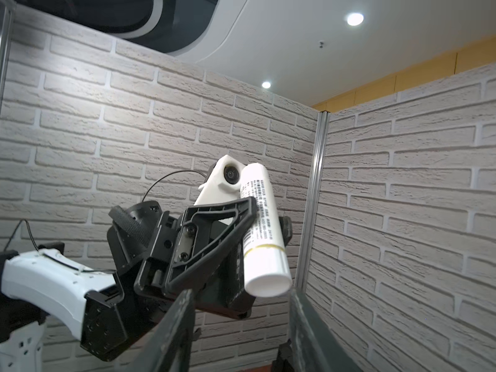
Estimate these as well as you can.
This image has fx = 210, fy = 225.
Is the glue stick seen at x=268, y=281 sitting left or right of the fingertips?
right

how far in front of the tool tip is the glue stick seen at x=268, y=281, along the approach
0.4 in

